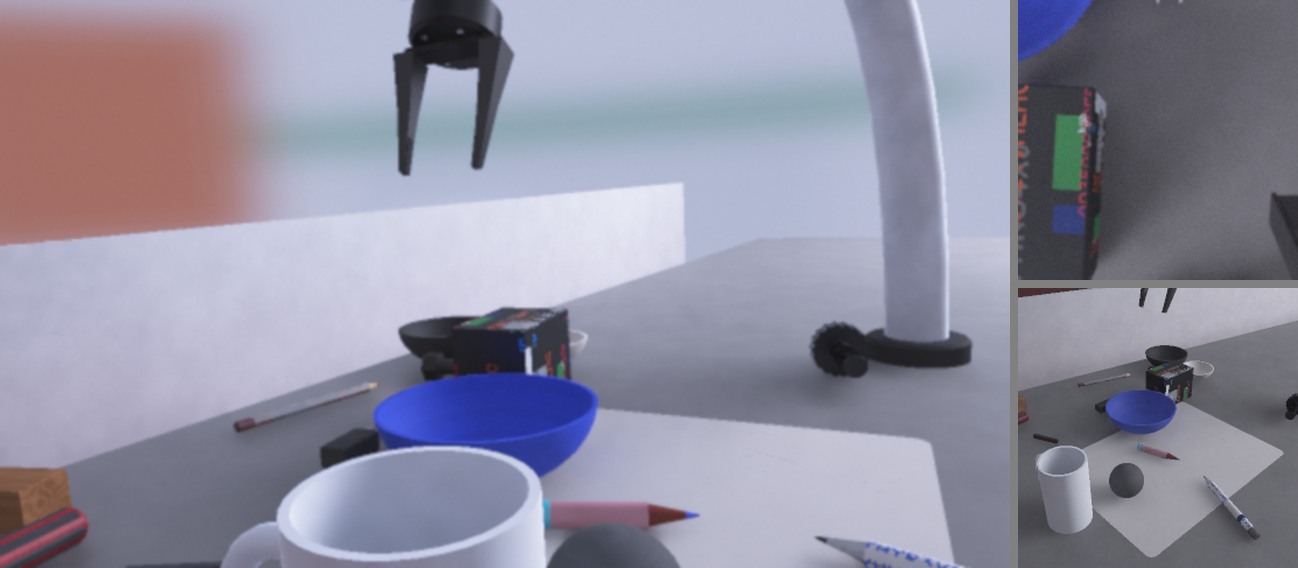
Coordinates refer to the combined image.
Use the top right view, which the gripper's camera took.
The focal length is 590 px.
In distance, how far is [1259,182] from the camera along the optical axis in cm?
34.0

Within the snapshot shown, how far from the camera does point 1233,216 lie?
1.112ft

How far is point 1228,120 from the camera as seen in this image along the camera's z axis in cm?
34.0

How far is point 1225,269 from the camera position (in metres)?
0.338

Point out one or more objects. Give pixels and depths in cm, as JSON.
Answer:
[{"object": "box", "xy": [1037, 178], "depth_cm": 26.1}]

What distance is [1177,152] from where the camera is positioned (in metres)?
0.339
